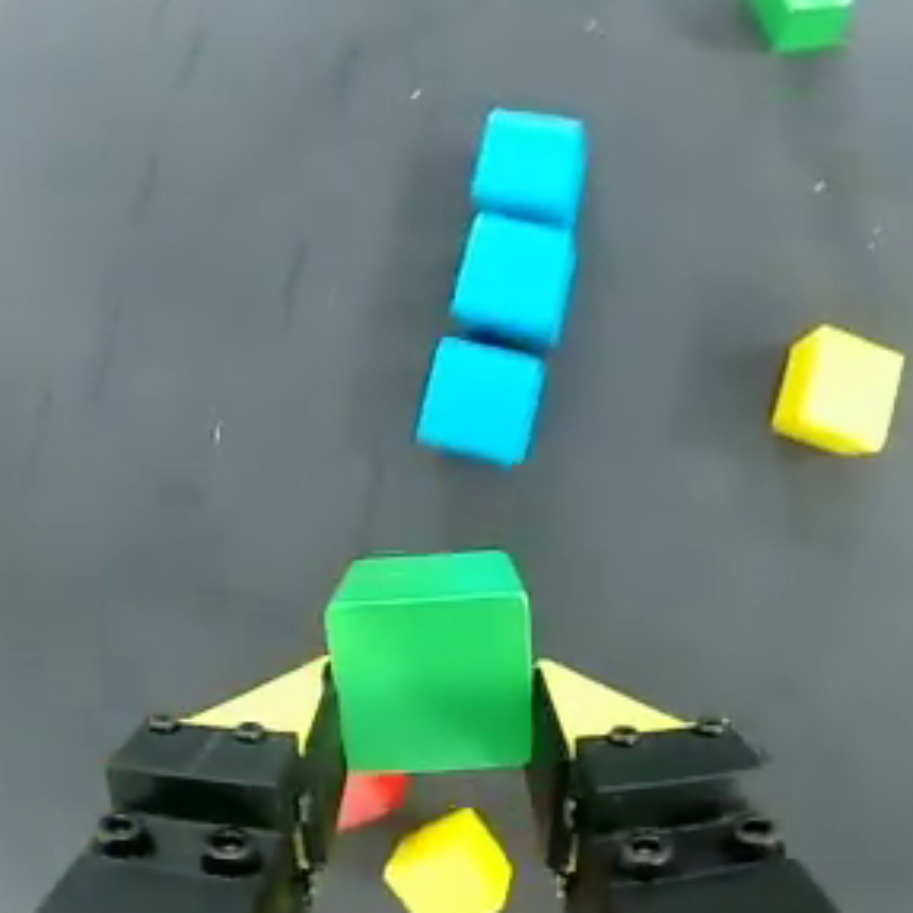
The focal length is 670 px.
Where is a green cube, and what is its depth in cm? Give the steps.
Location: (427, 650)
Edges: (329, 669), (533, 659)
Size in pixels = sqrt((533 - 329)**2 + (669 - 659)**2) = 204 px
Actual size ~ 3.2 cm
Depth = focal length * actual size / size in pixels = 670 * 3.2 / 204 = 10.5 cm
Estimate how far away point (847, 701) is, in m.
0.185
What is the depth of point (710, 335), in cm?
20.8
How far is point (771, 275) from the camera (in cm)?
20.4
